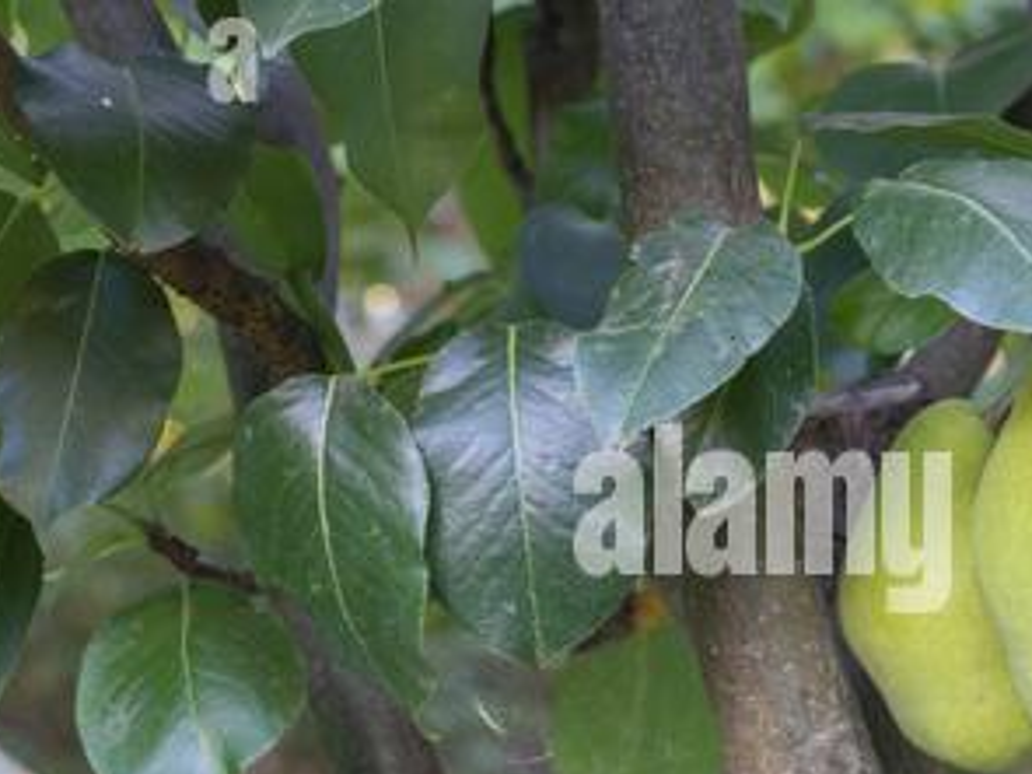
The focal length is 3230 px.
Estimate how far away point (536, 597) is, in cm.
75.3
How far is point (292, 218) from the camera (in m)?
0.885
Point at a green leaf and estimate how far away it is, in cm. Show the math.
Pixel: (512, 492)
Endpoints: (491, 323), (533, 663)
Size in the image = sqrt((533 - 491)**2 + (663 - 323)**2) = 343 px
True size ~ 8.0 cm
Distance = focal length * true size / size in the image = 3230 * 8.0 / 343 = 75.3 cm
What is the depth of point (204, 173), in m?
0.779
